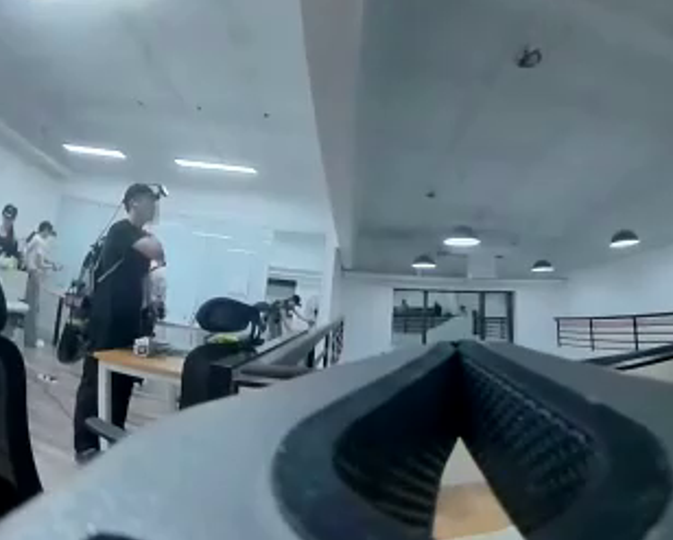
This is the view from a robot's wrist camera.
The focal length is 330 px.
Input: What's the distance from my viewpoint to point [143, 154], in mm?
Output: About 5535 mm.
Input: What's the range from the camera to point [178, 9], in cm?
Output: About 271.2 cm.
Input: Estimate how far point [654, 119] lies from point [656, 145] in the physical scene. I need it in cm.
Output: About 72.7 cm.
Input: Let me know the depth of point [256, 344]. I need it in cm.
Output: About 137.4 cm.
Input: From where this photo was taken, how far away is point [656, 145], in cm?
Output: About 292.2 cm.
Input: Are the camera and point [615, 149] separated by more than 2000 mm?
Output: Yes.
